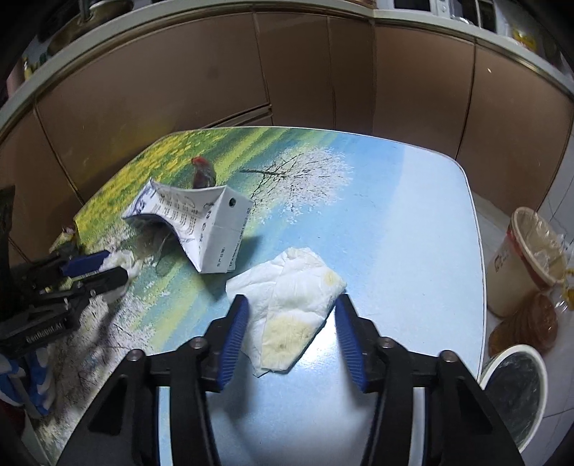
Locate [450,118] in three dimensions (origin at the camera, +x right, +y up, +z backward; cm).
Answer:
(63.8, 50.6, -60.4)

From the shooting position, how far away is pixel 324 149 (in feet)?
0.811

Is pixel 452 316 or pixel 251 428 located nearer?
pixel 251 428

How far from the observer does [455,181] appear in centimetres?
18.7

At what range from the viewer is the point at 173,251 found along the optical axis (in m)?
0.174

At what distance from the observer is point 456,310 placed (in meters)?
0.110

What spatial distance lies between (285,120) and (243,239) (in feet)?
1.951

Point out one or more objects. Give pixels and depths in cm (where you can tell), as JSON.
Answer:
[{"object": "tan bucket", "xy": [520, 258]}, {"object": "black liner", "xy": [516, 387]}, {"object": "stained white napkin", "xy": [290, 301], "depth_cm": 12.2}]

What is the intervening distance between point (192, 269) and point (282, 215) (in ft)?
0.277

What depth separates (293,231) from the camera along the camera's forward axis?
17.0 centimetres

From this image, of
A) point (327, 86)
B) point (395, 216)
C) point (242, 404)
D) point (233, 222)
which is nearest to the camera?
point (242, 404)

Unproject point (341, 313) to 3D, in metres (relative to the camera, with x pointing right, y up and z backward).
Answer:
(0.026, -0.036, -0.108)

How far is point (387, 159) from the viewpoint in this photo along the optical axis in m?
0.222

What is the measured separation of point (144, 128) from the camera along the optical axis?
0.367 m

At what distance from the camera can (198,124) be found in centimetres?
45.8

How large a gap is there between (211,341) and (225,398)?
2.01 inches

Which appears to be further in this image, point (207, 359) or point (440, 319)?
point (440, 319)

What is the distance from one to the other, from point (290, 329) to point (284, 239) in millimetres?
72
